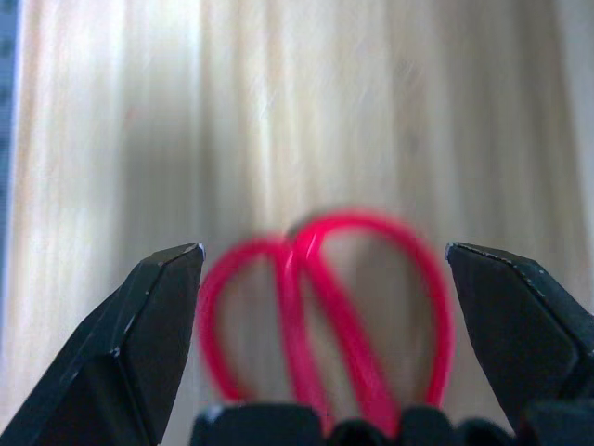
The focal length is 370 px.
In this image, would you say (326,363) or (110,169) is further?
(110,169)

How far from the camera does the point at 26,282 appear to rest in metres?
0.168

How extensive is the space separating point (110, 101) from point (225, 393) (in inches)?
5.33

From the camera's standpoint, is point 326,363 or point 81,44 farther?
point 81,44

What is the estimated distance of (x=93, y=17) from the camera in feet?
0.571

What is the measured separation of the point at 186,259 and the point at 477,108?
10.9 centimetres

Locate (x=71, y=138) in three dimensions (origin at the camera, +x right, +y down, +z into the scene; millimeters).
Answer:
(-105, -41, 170)

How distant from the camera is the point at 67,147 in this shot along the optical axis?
17.0cm

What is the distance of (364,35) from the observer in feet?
0.457

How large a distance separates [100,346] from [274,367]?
0.081m

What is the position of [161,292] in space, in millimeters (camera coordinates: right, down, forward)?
(-27, 13, 74)

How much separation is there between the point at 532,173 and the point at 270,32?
112mm

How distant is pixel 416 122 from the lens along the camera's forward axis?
0.431 ft

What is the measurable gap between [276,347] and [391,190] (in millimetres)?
70

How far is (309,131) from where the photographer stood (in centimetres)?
14.1

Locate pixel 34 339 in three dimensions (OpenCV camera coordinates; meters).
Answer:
(-0.118, 0.051, 0.164)

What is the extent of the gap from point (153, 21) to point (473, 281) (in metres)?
0.169

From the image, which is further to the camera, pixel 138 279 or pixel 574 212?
pixel 574 212

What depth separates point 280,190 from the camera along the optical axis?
14.1 cm

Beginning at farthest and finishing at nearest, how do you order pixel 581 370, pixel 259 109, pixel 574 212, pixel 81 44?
pixel 81 44 > pixel 259 109 > pixel 574 212 > pixel 581 370

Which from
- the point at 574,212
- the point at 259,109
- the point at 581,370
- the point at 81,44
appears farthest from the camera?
the point at 81,44

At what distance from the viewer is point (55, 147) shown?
17.2 cm

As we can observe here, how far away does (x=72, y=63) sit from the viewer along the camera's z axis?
174 millimetres
